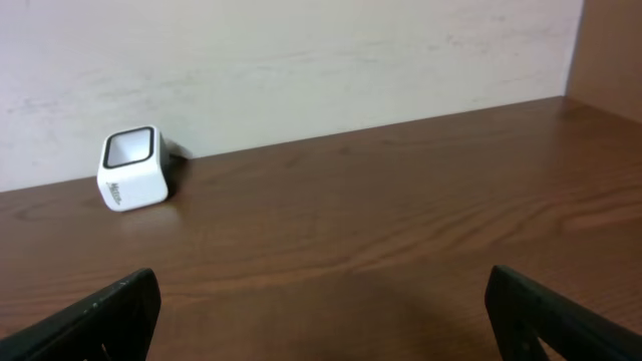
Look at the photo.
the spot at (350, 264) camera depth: 0.326m
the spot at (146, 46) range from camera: 0.500m
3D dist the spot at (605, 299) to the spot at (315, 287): 0.237m
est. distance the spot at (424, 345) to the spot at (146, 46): 0.543m
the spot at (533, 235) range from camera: 0.327m
